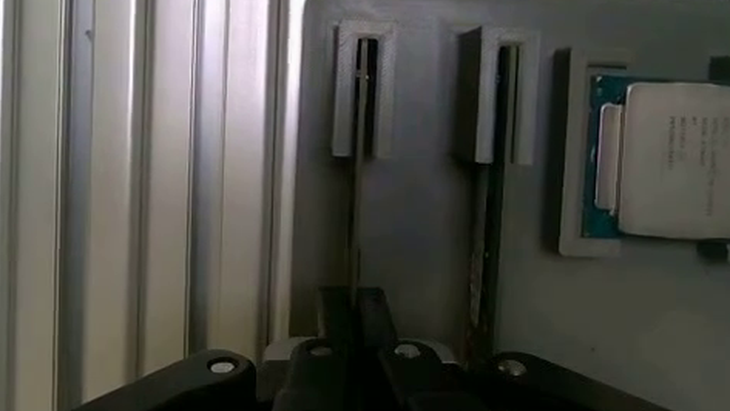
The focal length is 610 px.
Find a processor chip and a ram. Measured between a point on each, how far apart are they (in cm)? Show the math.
Processor chip: at (679, 161), depth ≈ 16.3 cm
Ram: at (355, 190), depth ≈ 17.0 cm
Difference across the image ≈ 8.8 cm
Depth difference = 17.0 − 16.3 = 0.7 cm
Straight-line distance = √(difference across the image² + depth difference²) = √(8.8² + 0.7²) = 8.8 cm
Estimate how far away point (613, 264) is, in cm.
17.6
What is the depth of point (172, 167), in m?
0.185
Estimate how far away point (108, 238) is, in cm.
18.4
